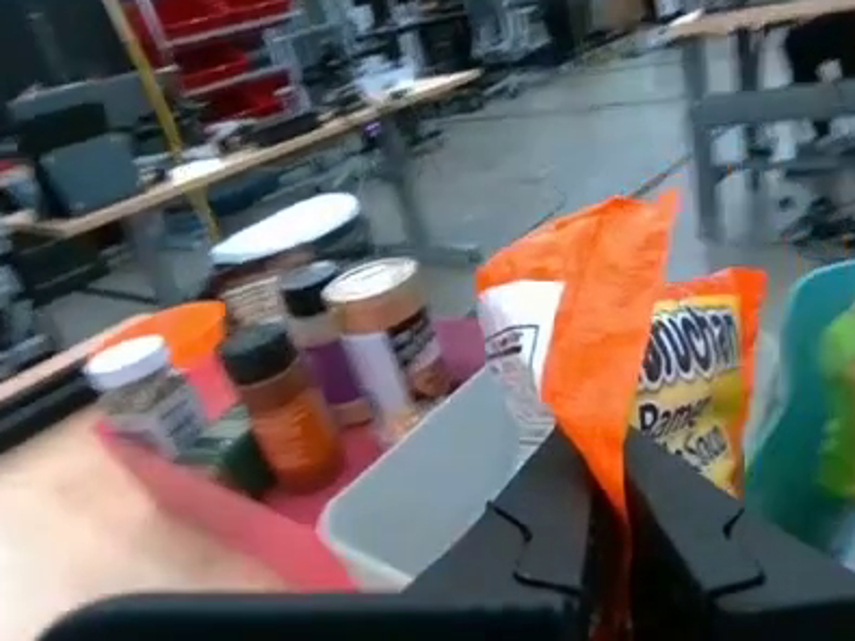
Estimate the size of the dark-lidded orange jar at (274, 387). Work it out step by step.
Real size ~ 11.1 cm
Edge pixels: (248, 327), (319, 487)
Apparent size = sqrt((319 - 248)**2 + (487 - 327)**2) = 175 px
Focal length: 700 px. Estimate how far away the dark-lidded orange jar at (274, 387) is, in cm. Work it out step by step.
Distance = focal length * real size / apparent size = 700 * 11.1 / 175 = 44.4 cm
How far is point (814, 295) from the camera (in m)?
0.292
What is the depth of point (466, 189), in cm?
414.5
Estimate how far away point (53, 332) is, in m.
2.098
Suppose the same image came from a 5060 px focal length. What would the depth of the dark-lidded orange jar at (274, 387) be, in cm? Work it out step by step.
Distance = focal length * real size / apparent size = 5060 * 11.1 / 175 = 320.9 cm
